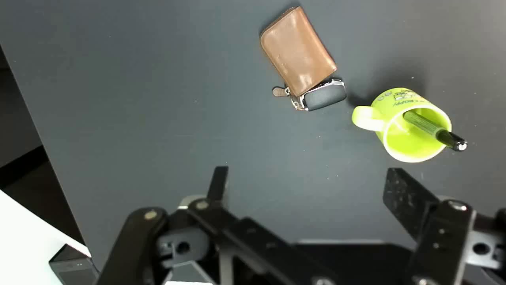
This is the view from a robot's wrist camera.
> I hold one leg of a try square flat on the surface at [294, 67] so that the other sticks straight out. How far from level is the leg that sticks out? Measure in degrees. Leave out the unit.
85
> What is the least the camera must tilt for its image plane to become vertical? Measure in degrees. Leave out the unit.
64
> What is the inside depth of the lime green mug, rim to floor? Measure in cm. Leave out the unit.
8.5
